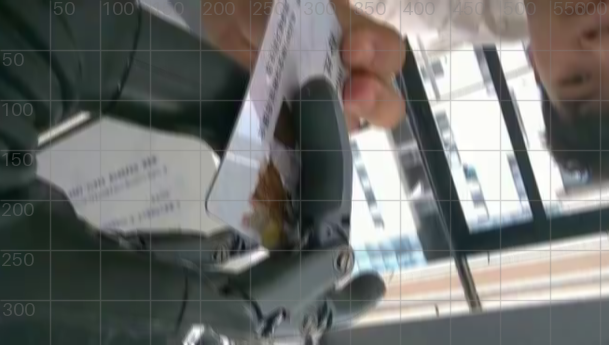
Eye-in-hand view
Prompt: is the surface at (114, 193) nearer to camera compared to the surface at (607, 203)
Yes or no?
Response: no

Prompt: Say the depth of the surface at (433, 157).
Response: The surface at (433, 157) has a depth from the camera of 2.99 metres.

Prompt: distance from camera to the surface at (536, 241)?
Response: From the lens, the surface at (536, 241) is about 2.76 metres away.

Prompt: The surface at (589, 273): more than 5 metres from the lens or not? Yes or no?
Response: no

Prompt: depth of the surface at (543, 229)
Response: Along the camera's viewing axis, the surface at (543, 229) is 2.74 metres out.

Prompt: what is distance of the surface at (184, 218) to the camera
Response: The range from the camera to the surface at (184, 218) is 3.01 metres.

